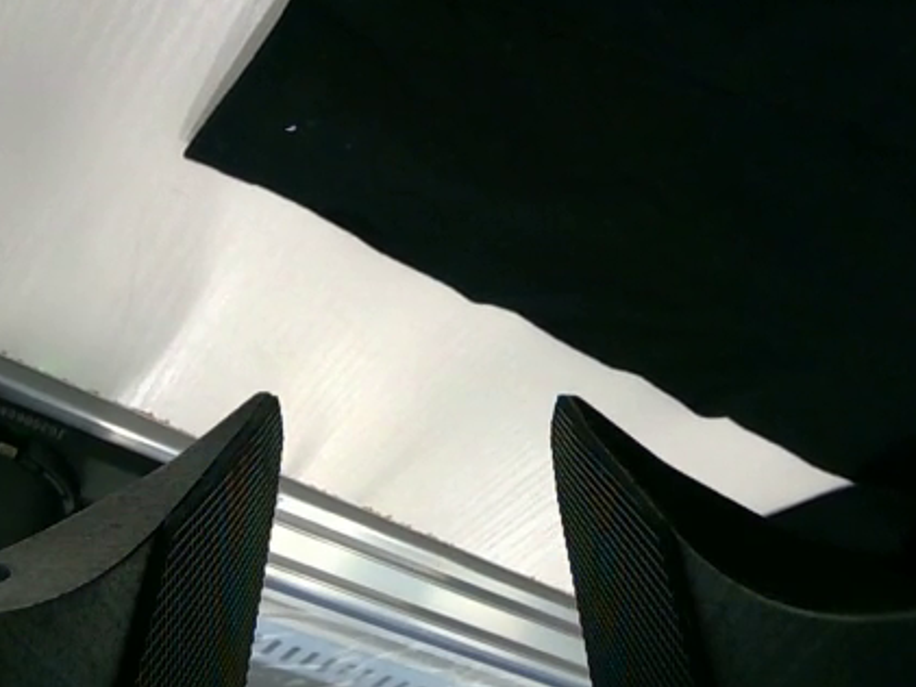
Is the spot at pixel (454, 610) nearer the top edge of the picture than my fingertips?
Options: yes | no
no

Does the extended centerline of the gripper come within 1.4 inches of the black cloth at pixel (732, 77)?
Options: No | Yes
No

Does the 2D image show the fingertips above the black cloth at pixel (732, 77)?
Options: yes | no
no

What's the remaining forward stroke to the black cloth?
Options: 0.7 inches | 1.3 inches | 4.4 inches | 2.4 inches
4.4 inches

